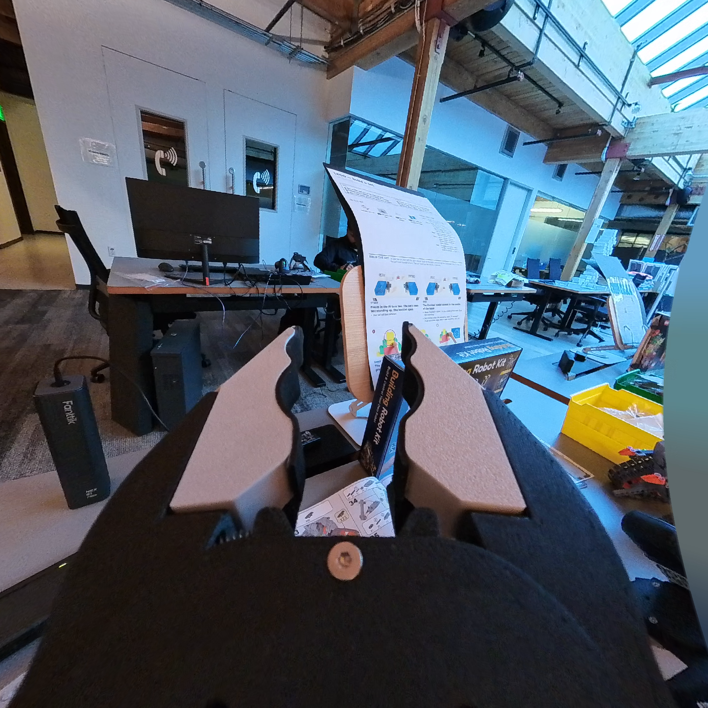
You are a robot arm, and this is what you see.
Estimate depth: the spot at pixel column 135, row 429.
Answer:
About 4.9 feet.
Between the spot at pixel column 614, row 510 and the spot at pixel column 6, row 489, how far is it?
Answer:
About 3.2 feet.
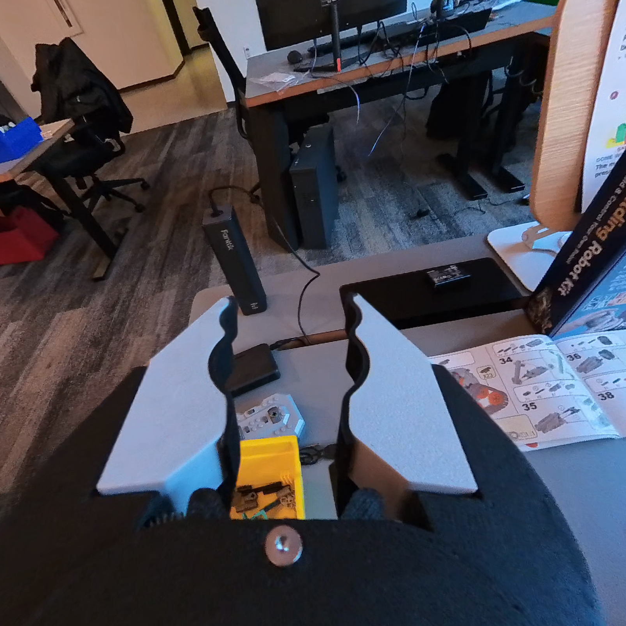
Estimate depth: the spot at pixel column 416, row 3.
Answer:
About 11.5 feet.
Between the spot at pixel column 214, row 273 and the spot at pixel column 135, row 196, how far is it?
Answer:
About 5.0 feet.
